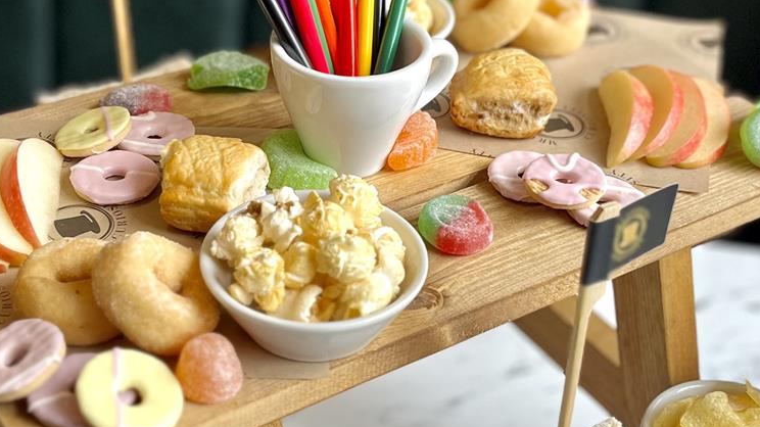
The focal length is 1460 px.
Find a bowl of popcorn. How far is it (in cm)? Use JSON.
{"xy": [314, 269], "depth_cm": 69.4}
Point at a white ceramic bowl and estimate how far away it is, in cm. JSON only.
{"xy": [326, 331], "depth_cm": 67.0}
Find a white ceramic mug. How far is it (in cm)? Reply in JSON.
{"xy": [361, 101], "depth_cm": 76.3}
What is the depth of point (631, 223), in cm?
67.2
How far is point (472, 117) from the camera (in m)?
0.855
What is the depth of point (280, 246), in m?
0.699
